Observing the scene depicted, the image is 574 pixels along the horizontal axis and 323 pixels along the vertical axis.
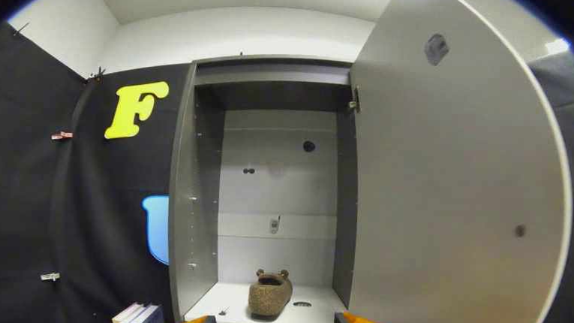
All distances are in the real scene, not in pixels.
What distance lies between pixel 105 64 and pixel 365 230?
1.587 meters

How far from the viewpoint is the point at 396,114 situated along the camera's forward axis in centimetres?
32.5

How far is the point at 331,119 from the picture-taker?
77.5 cm

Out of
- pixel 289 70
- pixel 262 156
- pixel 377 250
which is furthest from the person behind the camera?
pixel 262 156

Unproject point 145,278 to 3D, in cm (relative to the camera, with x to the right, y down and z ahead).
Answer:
(-56.9, 49.7, 74.8)

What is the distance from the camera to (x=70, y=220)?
727 mm

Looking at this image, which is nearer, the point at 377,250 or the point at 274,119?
the point at 377,250

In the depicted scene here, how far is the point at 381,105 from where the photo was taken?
0.377m

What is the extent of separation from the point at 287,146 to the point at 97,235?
0.847 metres

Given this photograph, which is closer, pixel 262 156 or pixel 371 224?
pixel 371 224

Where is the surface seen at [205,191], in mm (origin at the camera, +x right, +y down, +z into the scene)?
(-204, 82, 592)

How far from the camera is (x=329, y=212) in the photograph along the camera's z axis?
0.691m

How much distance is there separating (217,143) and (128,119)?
56.8cm

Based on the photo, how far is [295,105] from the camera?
0.725 meters

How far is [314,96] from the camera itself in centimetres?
63.4

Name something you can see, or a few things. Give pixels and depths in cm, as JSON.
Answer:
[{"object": "grey shoe cabinet", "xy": [196, 197], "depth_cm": 52.3}, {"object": "brown fuzzy shoe", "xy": [269, 294], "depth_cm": 42.4}]

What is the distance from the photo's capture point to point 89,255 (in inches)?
28.39

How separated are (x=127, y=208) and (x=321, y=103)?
2.746 feet
